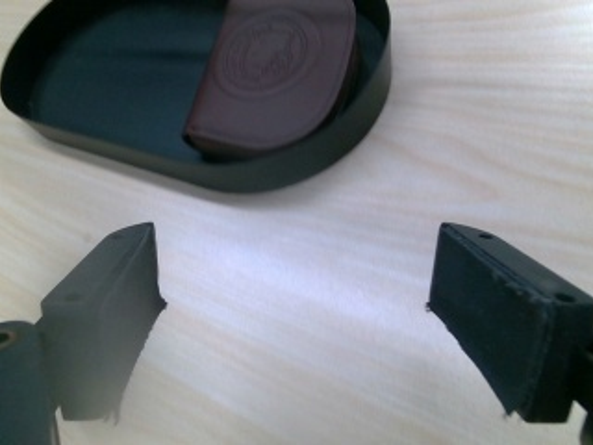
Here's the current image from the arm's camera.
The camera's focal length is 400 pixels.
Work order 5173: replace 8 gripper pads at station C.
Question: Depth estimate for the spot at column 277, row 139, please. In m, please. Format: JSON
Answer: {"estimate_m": 0.198}

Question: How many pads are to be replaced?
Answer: 8 gripper pads

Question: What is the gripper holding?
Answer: Nothing

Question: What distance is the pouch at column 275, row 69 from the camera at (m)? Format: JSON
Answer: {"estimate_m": 0.213}

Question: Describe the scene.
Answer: Two dark gripper fingers are open above a pale wood-grain surface. Beyond them, at the upper left, is a dark container with rounded ends and a low rim. A dark brown, leather-like item with an embossed round emblem sits inside it.

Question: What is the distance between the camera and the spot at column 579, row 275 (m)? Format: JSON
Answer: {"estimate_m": 0.167}

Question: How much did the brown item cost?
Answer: Can't tell from the photo.

